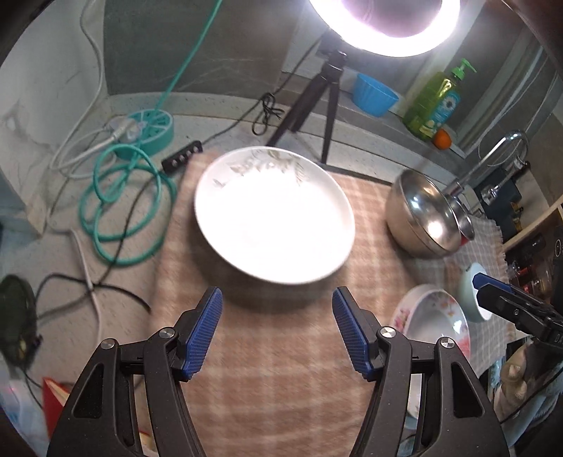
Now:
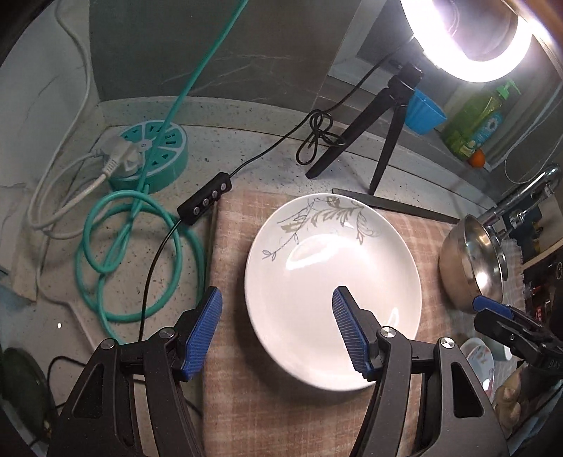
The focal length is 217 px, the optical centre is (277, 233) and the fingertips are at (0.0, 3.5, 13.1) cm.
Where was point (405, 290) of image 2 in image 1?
[339, 226]
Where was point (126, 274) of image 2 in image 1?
[118, 209]
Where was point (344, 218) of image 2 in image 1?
[284, 167]
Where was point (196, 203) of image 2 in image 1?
[174, 158]
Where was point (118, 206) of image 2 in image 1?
[118, 166]
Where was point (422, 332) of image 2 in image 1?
[365, 267]
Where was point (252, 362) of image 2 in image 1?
[197, 260]
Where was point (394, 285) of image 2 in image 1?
[330, 221]
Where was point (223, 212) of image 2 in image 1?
[191, 162]
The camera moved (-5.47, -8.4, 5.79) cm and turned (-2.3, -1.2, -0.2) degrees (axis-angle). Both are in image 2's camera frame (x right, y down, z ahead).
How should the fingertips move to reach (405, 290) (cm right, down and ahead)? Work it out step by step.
In image 1: (339, 226)
Lens distortion: too large to triangulate
Depth by eye ≈ 19.3 cm
Right of the camera ≈ 13.4 cm
Down from the camera ≈ 6.0 cm
Offset = (right, down, depth) - fingertips = (13.4, 6.0, 19.3) - (0.0, 3.5, 13.1) = (13.4, 2.5, 6.2) cm
Is that point where the fingertips would close? no
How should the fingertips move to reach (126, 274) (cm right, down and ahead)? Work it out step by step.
In image 1: (118, 209)
Lens distortion: too large to triangulate
Depth by eye ≈ 17.6 cm
Right of the camera ≈ -15.3 cm
Down from the camera ≈ 4.1 cm
Offset = (right, down, depth) - fingertips = (-15.3, 4.1, 17.6) - (0.0, 3.5, 13.1) = (-15.3, 0.6, 4.5) cm
Is that point where the fingertips would close? no
